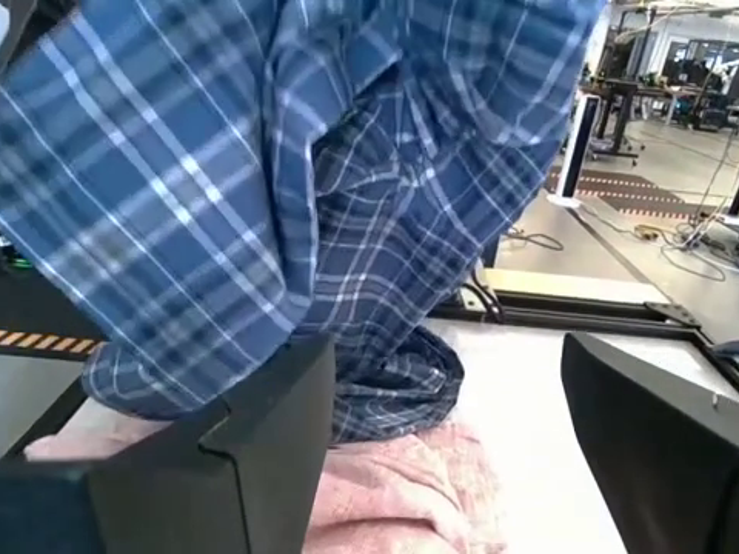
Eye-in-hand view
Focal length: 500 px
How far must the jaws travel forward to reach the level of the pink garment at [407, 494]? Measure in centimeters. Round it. 14
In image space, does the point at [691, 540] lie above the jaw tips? no
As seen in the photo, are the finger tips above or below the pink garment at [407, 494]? above
